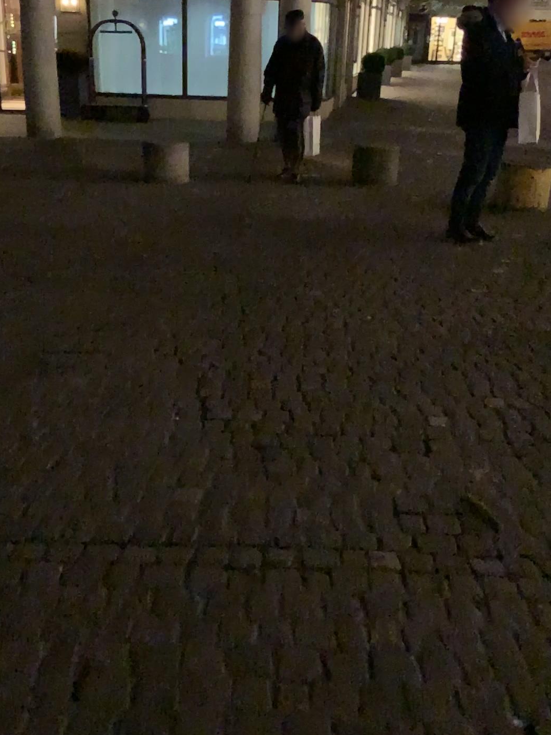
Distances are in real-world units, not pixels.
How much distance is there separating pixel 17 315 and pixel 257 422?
1.70 meters

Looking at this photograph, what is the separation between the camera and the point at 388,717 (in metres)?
1.68

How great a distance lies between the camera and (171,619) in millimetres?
1945

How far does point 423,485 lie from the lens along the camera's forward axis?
2644mm

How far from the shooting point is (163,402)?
3171 mm

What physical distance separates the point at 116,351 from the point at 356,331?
117 cm

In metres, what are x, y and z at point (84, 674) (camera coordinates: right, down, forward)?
(-0.41, 0.65, 1.76)

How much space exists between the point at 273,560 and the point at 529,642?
2.17 ft

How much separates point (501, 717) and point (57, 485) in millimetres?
1442

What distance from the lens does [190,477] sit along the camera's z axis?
8.59 ft

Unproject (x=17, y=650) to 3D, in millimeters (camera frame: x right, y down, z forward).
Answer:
(-566, 622, 1812)

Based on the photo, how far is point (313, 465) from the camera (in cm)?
273

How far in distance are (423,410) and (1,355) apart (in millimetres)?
1801

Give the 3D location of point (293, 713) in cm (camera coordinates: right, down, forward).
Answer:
(4, 70, 167)

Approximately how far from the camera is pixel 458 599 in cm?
207

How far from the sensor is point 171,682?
175 centimetres

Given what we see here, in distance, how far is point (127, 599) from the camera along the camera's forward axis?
2.01 meters
